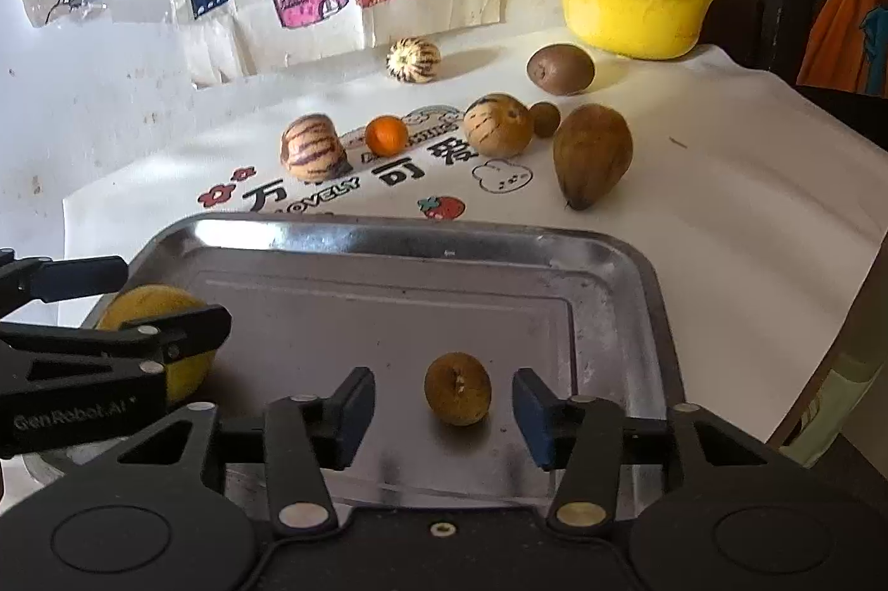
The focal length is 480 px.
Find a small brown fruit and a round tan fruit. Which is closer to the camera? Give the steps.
Small brown fruit: pixel (457, 388), depth ≈ 17.4 cm
Round tan fruit: pixel (497, 126), depth ≈ 31.4 cm
Comparison: 17.4 < 31.4
Answer: small brown fruit
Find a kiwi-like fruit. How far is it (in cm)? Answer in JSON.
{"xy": [560, 69], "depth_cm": 39.2}
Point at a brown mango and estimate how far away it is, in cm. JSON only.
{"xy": [592, 154], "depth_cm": 27.3}
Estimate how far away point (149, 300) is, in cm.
17.7
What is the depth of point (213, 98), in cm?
41.7
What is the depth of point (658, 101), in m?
0.403
